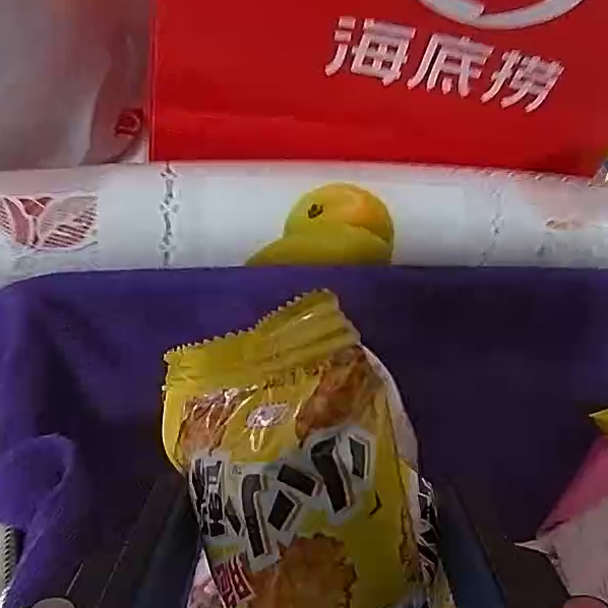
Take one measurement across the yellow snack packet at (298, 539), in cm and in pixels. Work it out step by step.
Real size ≈ 3.5 cm
Opposite edges: (209, 564), (418, 508)
Size in pixels = √((418 - 209)² + (564 - 508)²) = 216 px
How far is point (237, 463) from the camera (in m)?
0.09
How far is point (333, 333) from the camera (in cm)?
9.3
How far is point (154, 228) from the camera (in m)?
0.20
